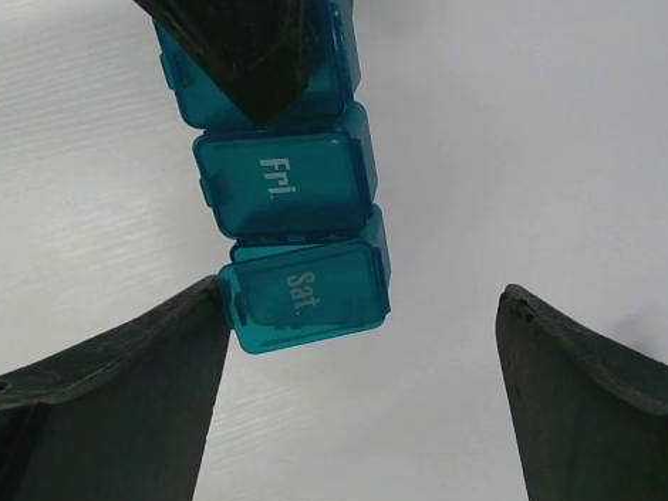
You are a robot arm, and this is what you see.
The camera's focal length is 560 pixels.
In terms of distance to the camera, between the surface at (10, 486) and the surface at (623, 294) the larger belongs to the surface at (623, 294).
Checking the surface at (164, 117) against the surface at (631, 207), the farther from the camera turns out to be the surface at (631, 207).
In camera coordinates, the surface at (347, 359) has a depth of 16 inches.
